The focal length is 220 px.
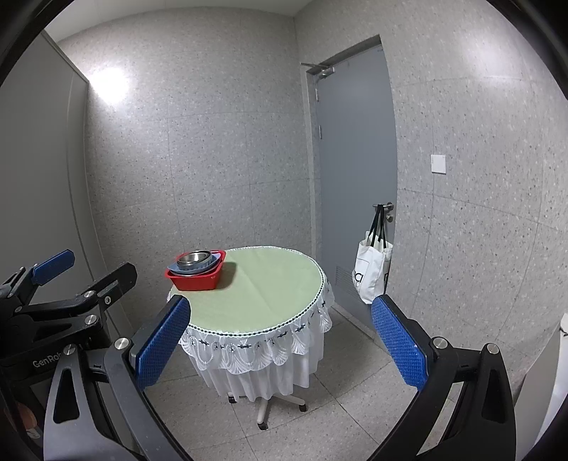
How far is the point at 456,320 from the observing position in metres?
0.840

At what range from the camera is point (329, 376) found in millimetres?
1280

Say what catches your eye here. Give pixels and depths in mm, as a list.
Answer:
- door handle (386, 207): 1290 mm
- white tote bag (371, 271): 1337 mm
- green cloth (269, 287): 780 mm

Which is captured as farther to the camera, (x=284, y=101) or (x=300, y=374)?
(x=284, y=101)

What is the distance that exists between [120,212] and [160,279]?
0.621m

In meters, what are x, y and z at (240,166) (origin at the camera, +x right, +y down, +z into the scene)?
(-0.302, -0.535, 1.656)

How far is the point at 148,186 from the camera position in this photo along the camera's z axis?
1373 millimetres

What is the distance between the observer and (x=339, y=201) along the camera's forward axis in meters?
1.786

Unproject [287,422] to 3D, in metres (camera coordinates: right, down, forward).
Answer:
(0.056, 1.133, 0.954)

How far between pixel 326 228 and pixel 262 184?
0.731m

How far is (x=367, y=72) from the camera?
109.9 centimetres

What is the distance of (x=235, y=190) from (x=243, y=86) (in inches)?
35.00

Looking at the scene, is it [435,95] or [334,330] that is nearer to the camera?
[435,95]

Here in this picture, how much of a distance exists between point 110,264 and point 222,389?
4.340ft

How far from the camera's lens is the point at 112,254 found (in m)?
1.335

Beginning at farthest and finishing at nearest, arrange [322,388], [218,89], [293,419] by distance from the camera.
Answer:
[218,89]
[322,388]
[293,419]

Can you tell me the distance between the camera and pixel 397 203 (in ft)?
3.844

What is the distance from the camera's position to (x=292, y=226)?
2006mm
